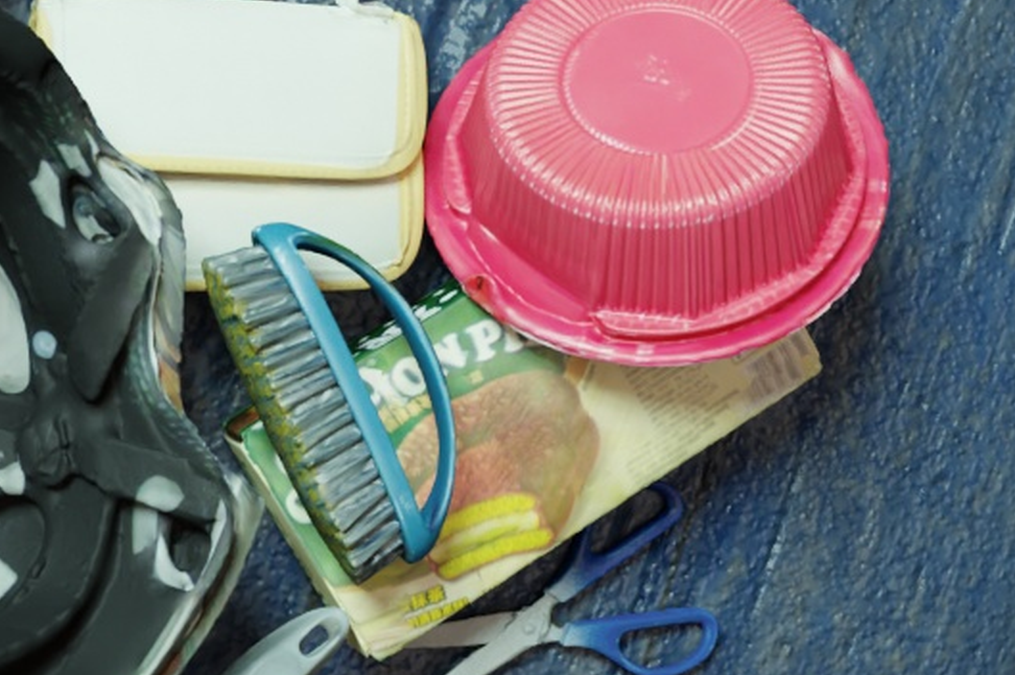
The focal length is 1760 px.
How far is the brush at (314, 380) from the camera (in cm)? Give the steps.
Opposite edges: (272, 222), (426, 557)
Physical span across the view ≈ 14.2 cm
Span in the image = √((426 − 272)² + (557 − 222)²) = 369 px
Distance = focal length × physical span ÷ span in the image = 1760 × 14.2 ÷ 369 = 67.7 cm
